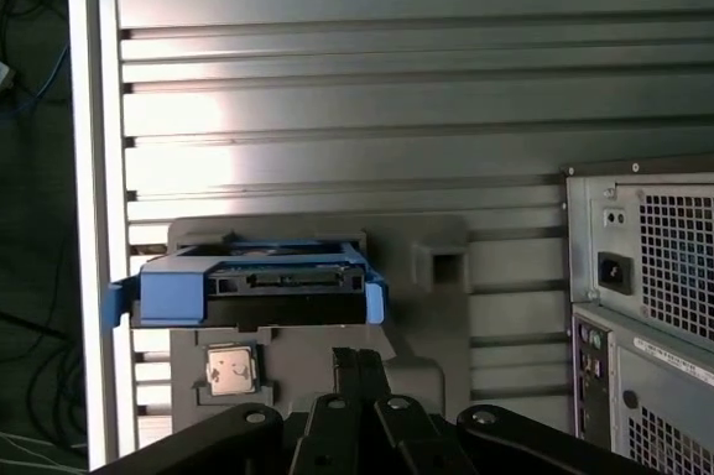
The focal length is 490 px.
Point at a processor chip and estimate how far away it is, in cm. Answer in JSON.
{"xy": [229, 363], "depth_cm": 34.1}
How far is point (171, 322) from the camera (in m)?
0.201
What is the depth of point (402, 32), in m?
0.363
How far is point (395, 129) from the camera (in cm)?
36.3
